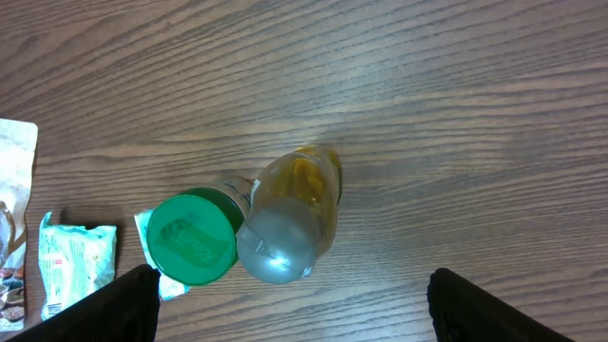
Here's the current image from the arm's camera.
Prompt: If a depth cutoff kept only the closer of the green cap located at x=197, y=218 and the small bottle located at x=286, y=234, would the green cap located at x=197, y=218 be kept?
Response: No

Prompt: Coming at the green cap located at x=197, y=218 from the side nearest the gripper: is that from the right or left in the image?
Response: Right

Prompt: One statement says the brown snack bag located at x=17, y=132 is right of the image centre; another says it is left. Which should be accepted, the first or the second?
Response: The second

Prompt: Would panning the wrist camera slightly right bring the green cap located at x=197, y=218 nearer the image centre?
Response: No

